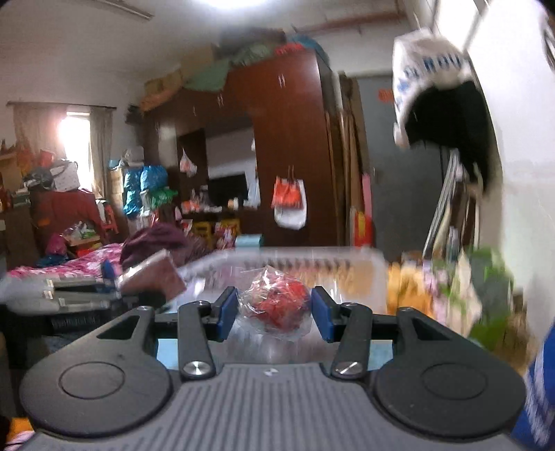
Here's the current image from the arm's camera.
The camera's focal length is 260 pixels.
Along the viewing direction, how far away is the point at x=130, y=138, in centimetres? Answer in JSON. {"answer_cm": 336.0}
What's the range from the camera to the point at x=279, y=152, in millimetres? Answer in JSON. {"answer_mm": 2452}
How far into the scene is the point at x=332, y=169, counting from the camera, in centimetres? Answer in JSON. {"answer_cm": 226.9}
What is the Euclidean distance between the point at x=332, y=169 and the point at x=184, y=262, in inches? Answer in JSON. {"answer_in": 60.6}
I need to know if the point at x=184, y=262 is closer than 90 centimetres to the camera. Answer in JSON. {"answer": false}
